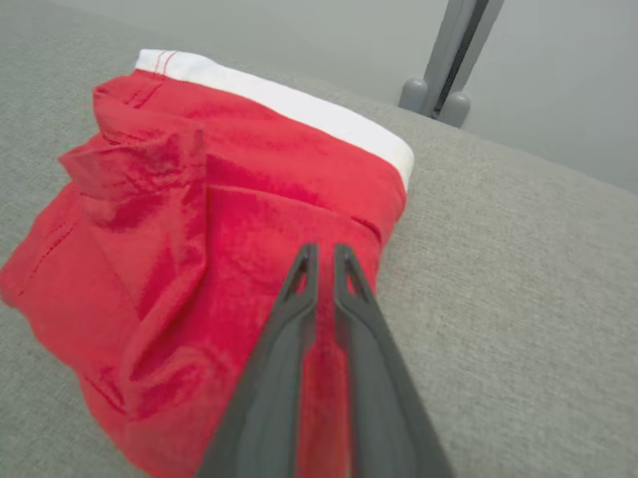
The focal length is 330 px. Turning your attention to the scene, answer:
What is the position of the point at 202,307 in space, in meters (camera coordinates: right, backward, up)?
(-0.038, -0.108, -0.022)

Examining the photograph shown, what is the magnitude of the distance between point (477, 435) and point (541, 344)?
0.188 feet

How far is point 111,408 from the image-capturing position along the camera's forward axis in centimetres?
10.2

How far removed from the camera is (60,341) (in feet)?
0.378

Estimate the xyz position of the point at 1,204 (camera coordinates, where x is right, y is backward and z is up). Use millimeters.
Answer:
(-175, -177, 19)

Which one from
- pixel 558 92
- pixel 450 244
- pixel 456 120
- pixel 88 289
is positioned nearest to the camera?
pixel 88 289

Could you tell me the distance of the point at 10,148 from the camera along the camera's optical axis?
20.3 cm

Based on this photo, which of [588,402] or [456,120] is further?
[456,120]

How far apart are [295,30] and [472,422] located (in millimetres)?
595

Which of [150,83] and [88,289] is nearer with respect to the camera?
[88,289]

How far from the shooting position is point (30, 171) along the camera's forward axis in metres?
0.192

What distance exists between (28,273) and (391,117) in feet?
0.829

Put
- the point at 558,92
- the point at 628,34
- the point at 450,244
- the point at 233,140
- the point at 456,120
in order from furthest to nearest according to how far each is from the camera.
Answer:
the point at 456,120, the point at 558,92, the point at 628,34, the point at 450,244, the point at 233,140

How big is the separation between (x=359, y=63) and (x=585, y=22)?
0.989ft

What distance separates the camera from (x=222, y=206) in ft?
0.403

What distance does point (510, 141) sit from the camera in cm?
50.6

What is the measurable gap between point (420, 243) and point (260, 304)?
10.7 cm

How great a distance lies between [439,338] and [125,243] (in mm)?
137

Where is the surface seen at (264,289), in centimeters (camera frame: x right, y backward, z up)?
(-1.8, -10.9, -1.7)

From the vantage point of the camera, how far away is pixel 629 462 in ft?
0.413

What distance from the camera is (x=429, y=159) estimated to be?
0.231 metres

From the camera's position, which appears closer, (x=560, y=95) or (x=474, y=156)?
(x=474, y=156)

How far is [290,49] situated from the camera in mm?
565
